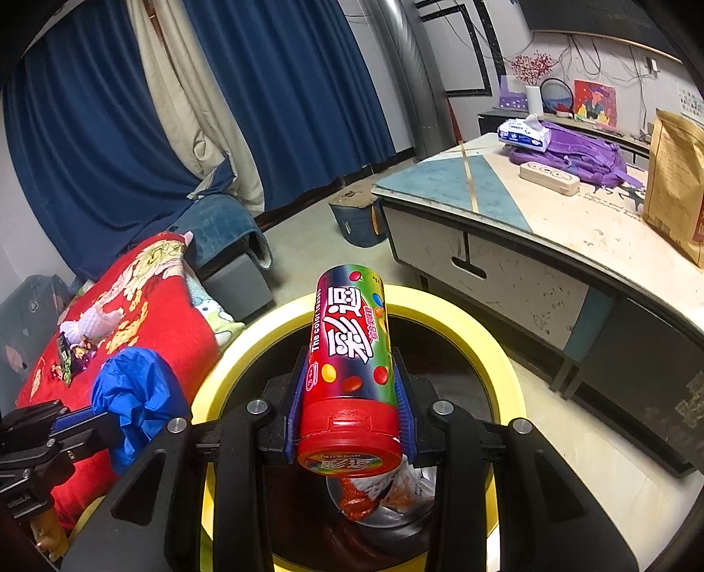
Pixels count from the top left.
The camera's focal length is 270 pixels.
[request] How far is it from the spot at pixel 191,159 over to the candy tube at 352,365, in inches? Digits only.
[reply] 69.8
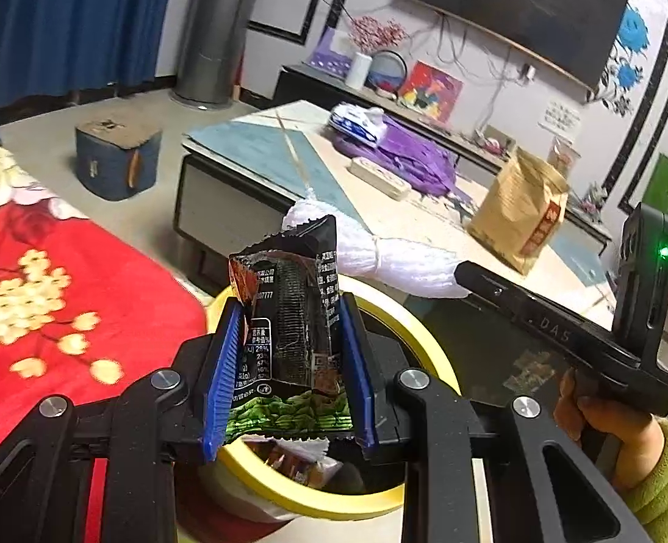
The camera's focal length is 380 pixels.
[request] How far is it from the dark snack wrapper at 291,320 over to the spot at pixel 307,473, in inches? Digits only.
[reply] 16.5
